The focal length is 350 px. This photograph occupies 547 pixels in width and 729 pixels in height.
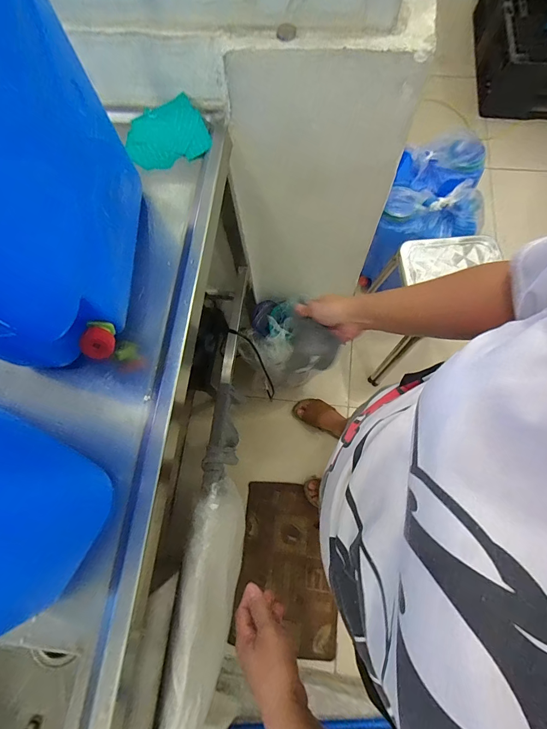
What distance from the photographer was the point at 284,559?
1.169 metres

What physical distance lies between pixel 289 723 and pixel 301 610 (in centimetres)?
92.6

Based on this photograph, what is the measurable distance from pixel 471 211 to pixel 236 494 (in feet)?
3.546

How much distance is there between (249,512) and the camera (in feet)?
4.053

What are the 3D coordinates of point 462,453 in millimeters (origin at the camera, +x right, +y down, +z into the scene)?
(104, 49, 192)

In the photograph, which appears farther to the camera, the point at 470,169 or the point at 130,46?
the point at 470,169

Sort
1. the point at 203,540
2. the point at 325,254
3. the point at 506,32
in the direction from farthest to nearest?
1. the point at 506,32
2. the point at 325,254
3. the point at 203,540

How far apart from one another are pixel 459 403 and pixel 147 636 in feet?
2.471

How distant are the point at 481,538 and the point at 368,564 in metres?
0.123

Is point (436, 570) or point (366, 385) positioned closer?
point (436, 570)

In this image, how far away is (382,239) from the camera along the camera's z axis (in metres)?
1.160

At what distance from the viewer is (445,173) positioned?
115.8cm

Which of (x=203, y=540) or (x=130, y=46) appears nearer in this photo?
(x=130, y=46)

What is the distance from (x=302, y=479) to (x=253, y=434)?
0.239 metres

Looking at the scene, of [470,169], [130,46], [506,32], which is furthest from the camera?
[506,32]

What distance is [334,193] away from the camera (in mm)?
714

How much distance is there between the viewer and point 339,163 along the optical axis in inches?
25.26

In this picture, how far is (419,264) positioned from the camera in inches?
38.30

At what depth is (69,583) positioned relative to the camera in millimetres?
396

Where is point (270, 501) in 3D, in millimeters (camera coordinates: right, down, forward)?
(-10, 486, 1238)

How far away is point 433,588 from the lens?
0.182 meters

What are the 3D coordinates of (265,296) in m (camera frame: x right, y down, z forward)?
(-0.027, -0.218, 1.127)

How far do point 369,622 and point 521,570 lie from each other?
13.8 centimetres
